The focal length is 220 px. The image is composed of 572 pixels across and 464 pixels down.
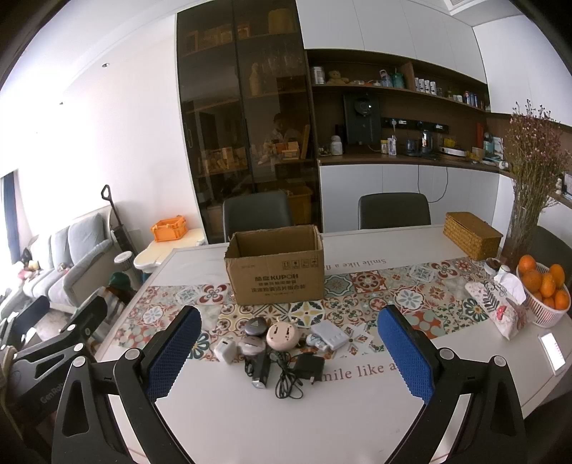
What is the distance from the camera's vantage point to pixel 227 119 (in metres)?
1.188

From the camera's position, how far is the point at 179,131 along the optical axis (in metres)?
1.492

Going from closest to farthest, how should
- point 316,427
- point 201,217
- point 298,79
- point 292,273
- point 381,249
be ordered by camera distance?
point 316,427 → point 292,273 → point 381,249 → point 298,79 → point 201,217

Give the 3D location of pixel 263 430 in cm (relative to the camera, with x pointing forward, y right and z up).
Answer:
(26.7, -4.2, -30.5)

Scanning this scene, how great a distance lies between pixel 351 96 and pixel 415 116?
56.1cm

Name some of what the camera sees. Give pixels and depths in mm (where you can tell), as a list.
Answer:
- black adapter [309, 367]: 357 mm
- white charger block [330, 337]: 417 mm
- dark round disc [255, 326]: 460 mm
- white plug cube [225, 351]: 382 mm
- tissue pouch [501, 310]
- wicker box [471, 240]: 586 mm

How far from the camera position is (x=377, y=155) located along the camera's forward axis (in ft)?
4.271

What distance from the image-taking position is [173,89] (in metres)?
1.315

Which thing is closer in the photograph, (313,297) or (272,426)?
(272,426)

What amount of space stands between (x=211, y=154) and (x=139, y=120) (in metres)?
1.013

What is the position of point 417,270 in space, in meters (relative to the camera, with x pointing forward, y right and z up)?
(0.597, 0.397, -0.077)

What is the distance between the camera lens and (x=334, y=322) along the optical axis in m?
0.477

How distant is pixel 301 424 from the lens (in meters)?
0.274

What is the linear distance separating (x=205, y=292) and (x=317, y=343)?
384 millimetres

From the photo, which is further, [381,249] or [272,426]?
[381,249]

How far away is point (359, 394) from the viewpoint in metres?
0.308

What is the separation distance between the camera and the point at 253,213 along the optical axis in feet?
3.889

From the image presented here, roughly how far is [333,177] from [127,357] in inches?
50.40
